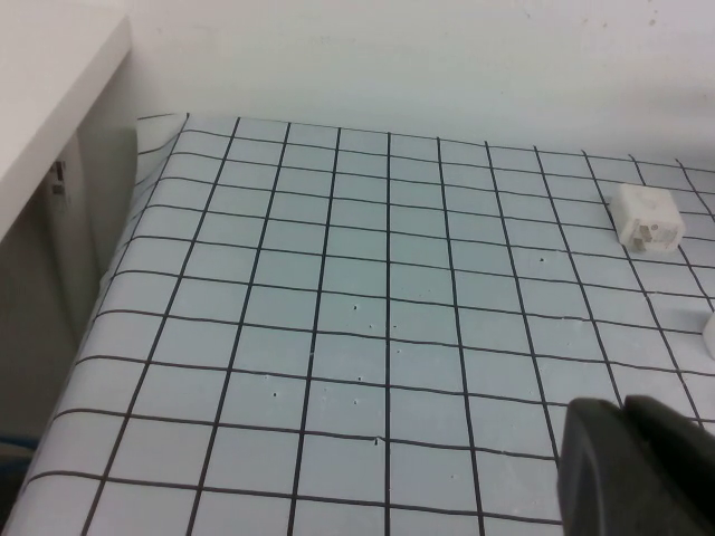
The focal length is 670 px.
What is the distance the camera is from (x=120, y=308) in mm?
461

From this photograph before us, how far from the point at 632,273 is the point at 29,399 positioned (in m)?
0.76

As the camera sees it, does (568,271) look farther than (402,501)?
Yes

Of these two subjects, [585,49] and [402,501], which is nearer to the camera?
[402,501]

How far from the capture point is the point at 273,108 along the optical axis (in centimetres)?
69.9

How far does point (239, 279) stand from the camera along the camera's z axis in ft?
1.63

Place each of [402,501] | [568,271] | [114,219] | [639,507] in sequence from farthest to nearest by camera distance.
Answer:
[114,219]
[568,271]
[402,501]
[639,507]

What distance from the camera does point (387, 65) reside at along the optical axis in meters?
0.67

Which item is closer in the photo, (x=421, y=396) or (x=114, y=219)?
(x=421, y=396)

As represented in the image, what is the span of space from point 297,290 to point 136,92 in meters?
0.33

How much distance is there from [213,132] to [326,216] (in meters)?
0.18

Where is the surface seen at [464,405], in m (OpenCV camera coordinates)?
(0.070, 0.082, 0.427)

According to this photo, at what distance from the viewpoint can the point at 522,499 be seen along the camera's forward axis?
1.240 ft

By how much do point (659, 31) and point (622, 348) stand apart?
0.34 meters

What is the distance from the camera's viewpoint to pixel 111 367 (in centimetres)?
42.0

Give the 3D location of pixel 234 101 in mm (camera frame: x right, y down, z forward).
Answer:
(-122, -181, 694)

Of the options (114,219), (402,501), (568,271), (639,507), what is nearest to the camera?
(639,507)

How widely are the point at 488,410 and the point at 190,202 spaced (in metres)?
0.30

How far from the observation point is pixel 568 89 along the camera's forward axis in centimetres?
68.0

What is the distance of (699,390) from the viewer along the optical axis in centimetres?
46.2

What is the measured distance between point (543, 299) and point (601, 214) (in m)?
0.15

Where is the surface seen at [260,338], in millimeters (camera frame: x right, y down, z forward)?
(-62, 42, 452)

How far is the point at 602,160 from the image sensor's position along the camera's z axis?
0.70 meters
